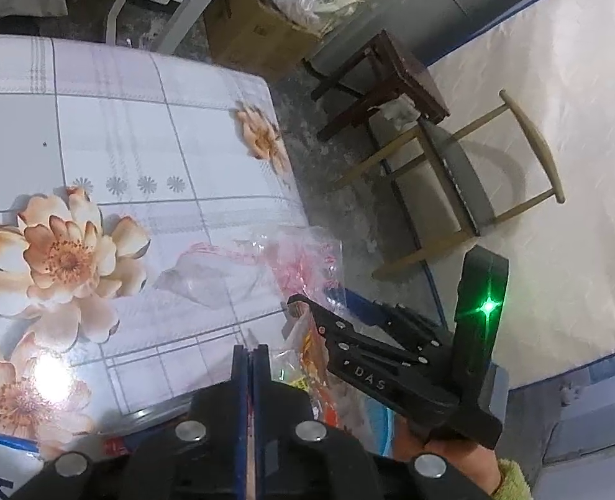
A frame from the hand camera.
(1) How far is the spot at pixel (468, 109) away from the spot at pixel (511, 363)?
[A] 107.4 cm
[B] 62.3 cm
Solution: A
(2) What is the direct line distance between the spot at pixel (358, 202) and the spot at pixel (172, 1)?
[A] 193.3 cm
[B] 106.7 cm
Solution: B
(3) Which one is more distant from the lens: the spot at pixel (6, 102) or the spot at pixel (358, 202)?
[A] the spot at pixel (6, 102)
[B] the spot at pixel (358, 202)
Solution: B
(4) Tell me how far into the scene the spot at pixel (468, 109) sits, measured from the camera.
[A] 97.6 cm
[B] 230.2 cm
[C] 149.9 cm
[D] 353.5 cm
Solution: C
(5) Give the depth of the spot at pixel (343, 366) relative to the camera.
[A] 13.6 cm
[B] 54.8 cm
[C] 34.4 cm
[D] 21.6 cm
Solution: D
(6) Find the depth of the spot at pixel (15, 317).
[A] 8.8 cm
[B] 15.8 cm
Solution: B
